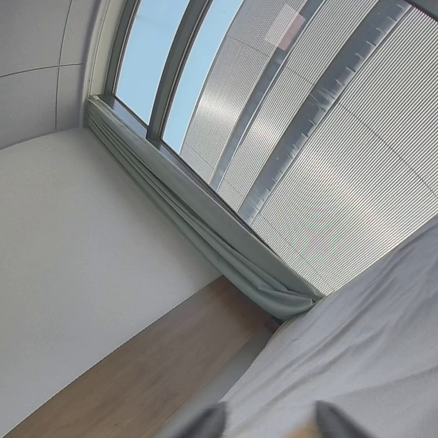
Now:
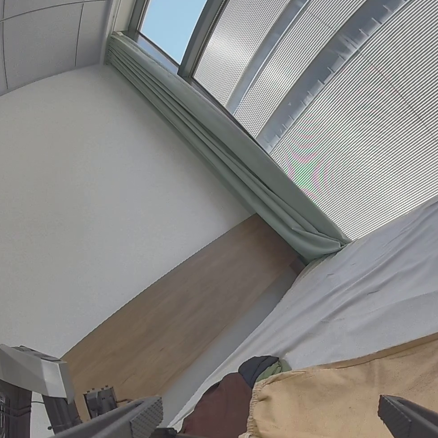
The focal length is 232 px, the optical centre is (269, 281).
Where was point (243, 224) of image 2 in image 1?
[209, 287]
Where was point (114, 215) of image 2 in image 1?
[78, 281]
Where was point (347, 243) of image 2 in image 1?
[319, 299]
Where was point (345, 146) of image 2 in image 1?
[305, 196]
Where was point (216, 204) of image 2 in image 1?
[184, 266]
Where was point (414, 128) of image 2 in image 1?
[375, 165]
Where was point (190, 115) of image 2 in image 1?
[156, 178]
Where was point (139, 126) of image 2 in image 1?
[111, 190]
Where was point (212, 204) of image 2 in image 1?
[179, 267]
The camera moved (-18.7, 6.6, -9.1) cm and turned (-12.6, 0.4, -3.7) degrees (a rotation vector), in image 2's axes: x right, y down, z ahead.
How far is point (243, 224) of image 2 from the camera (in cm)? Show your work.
Match in image 1: (209, 287)
Lens distortion: small
Without the rotation = (209, 287) rotated by (12.6, -0.4, 3.7) degrees = (207, 231)
Shift in x = 207 - 243 = -36 px
Pixels from centre = 207 - 269 = -62 px
Depth = (focal length * move right - pixels from centre * move ahead) / shift = (232 * (-18.7) - (-62) * (-9.1)) / (-36) = (-4338.4 - 564.2) / (-36) = -4902.6 / (-36) = 136.2 cm
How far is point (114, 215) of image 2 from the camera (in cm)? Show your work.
Match in image 1: (78, 281)
Lens distortion: too large to triangulate
Estimated depth ≈ 104.7 cm
